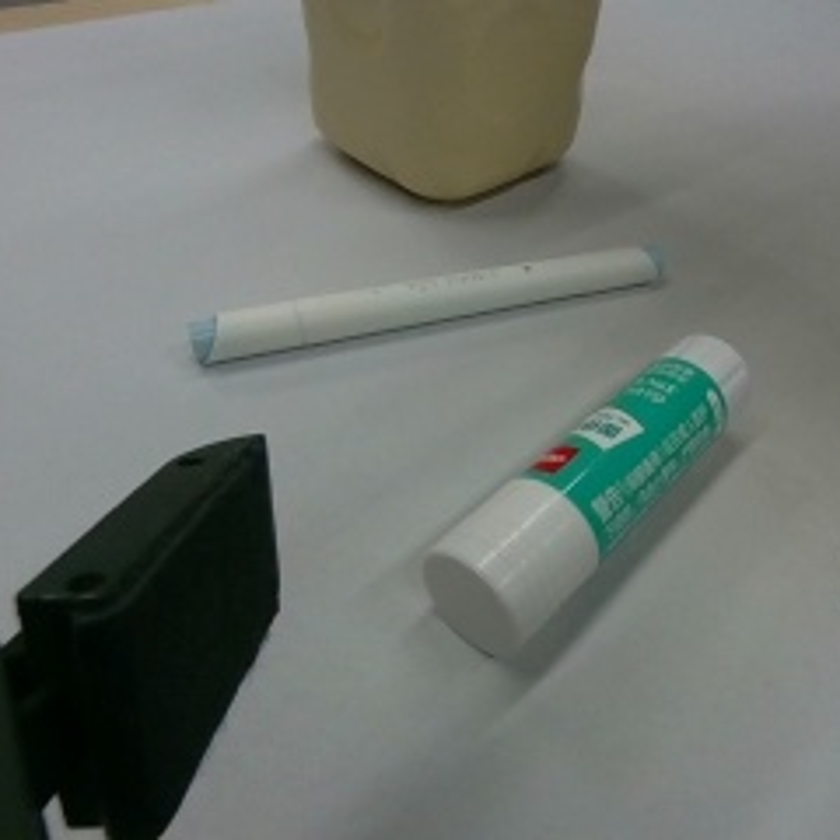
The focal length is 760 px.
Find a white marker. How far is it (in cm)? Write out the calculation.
Pixel: (341, 316)
Opposite edges: (194, 341), (663, 260)
Apparent size = √((663 − 194)² + (341 − 260)²) = 476 px
Physical size ≈ 14.5 cm
Distance = focal length × physical size / apparent size = 760 × 14.5 / 476 = 23.2 cm
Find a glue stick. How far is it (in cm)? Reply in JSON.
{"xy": [519, 551], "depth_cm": 14.5}
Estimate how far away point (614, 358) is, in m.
0.227
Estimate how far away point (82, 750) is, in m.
0.065
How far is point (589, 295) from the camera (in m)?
0.248
